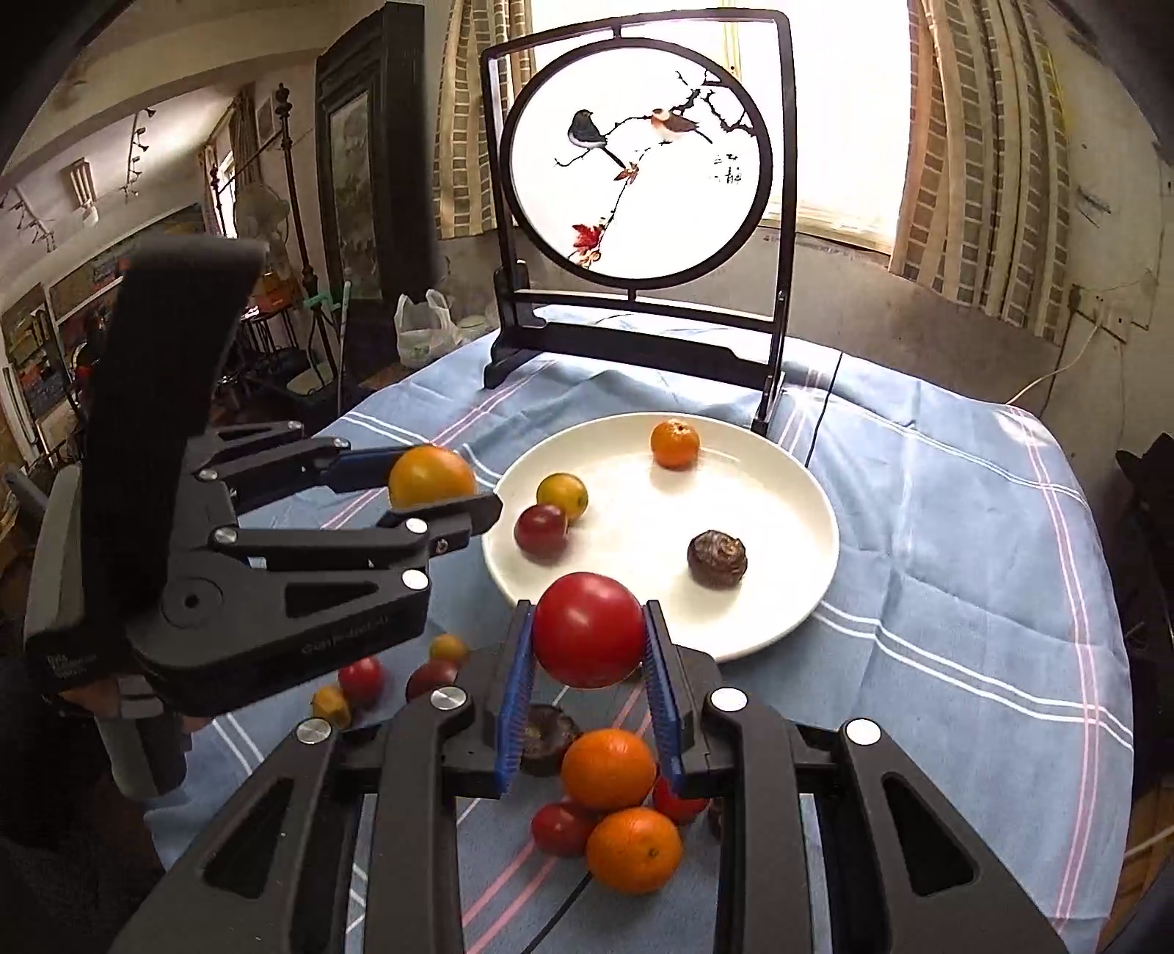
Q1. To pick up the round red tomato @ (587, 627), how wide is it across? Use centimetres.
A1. 2.8 cm

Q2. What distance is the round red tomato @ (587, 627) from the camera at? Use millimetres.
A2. 104 mm

